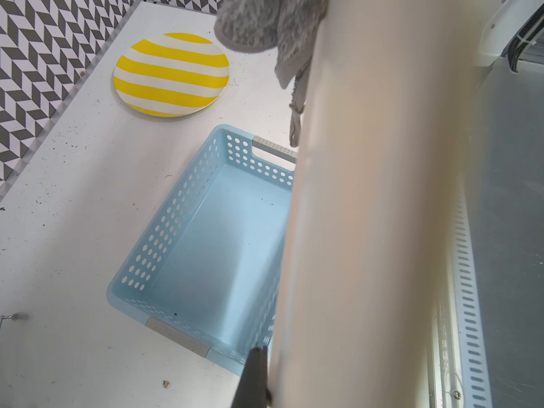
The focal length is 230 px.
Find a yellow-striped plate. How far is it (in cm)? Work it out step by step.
Position in the image: (173, 71)
Edges: (113, 75), (228, 75)
Size in the image = 228 - 113 = 115 px
True size ≈ 26.1 cm
Distance = focal length × true size / size in the image = 230 × 26.1 / 115 = 52.2 cm
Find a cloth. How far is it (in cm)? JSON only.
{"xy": [256, 25], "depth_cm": 8.0}
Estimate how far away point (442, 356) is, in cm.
34.2
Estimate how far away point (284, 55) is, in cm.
8.0
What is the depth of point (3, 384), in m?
0.323
